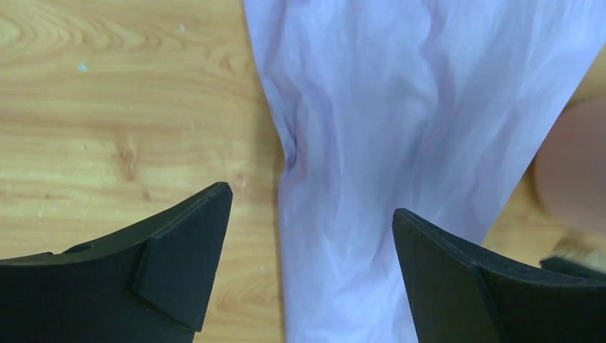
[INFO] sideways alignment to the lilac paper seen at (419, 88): 7.3 centimeters to the right
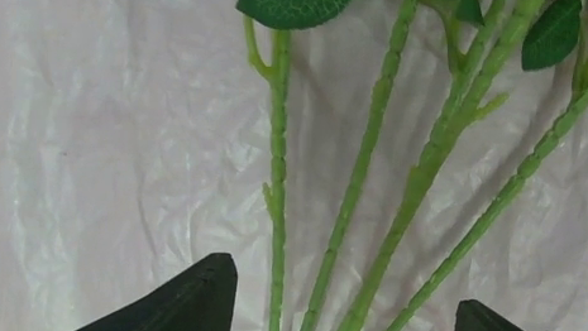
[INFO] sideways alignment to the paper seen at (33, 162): 12.8 centimeters to the left
